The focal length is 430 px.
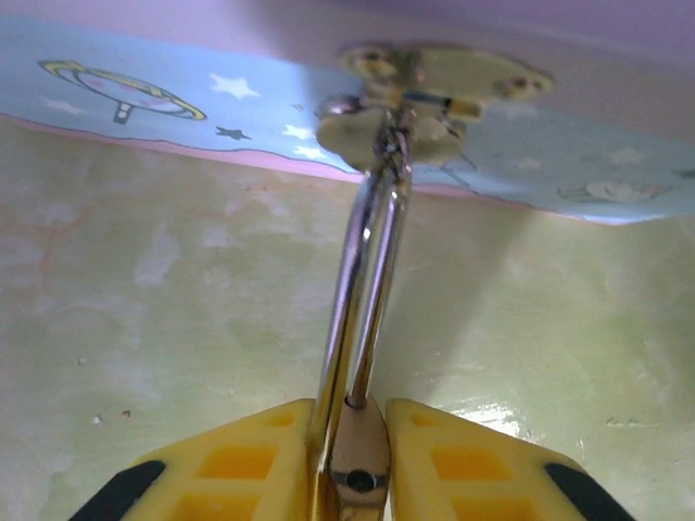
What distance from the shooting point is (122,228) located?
0.327 feet

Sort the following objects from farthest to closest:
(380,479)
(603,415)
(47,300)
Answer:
(603,415), (47,300), (380,479)

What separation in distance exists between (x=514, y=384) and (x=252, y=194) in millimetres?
84

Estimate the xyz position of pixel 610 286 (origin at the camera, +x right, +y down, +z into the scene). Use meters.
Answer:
(0.074, 0.007, 0.118)

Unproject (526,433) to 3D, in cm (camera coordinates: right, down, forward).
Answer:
(4.8, 4.7, 11.4)

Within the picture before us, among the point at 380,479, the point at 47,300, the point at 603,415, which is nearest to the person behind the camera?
the point at 380,479

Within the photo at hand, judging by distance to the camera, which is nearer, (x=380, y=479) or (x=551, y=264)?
(x=380, y=479)

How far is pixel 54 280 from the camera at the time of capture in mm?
97

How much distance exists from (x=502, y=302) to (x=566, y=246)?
0.024 metres

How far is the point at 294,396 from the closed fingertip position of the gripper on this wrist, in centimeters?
1.7

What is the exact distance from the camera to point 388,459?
0.249 feet

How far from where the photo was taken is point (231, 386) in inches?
4.04

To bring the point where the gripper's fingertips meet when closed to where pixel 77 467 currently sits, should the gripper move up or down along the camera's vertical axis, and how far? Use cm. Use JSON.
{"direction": "down", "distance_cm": 1.8}

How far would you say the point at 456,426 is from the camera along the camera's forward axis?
0.076 m

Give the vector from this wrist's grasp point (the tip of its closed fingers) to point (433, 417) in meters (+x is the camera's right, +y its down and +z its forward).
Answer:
(0.015, 0.000, -0.015)

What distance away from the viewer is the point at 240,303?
0.103m

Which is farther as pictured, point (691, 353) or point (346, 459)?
point (691, 353)

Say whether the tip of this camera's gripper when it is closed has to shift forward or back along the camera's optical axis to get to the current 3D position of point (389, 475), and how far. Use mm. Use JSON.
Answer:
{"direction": "back", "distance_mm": 20}

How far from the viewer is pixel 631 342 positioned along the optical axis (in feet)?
0.390

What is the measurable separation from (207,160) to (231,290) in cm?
3.2

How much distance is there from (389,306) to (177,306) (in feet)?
0.169

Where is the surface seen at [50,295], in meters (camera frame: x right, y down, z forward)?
(-0.068, 0.008, 0.097)

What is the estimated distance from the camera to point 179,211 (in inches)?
4.00

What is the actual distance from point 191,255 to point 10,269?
0.131ft

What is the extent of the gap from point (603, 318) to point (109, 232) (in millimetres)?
130

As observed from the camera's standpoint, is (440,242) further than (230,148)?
Yes

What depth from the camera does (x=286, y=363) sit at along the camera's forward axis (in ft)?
0.343
